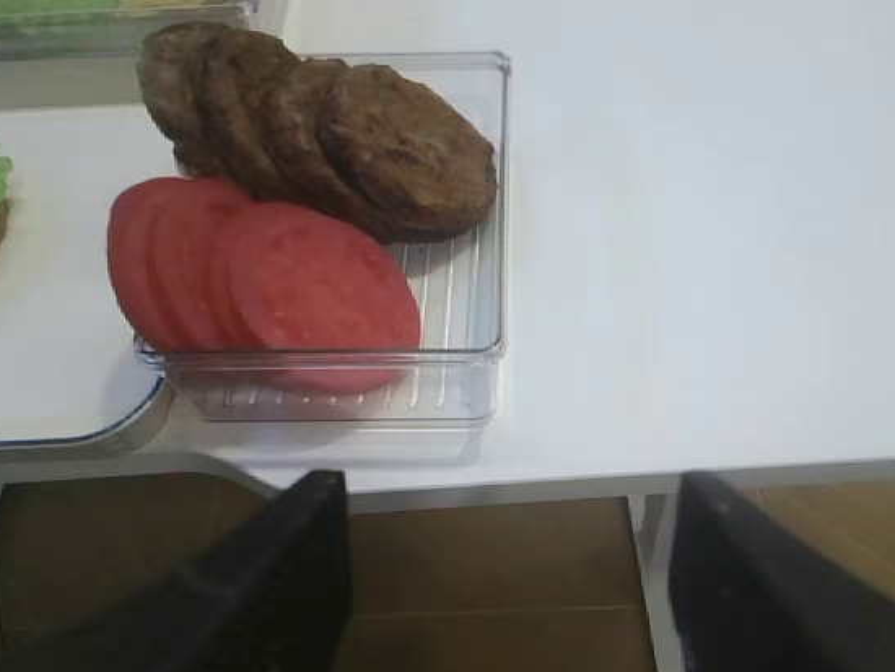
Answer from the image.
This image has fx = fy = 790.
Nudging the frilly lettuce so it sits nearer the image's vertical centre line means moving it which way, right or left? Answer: Right.
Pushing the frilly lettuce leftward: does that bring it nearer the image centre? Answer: No.
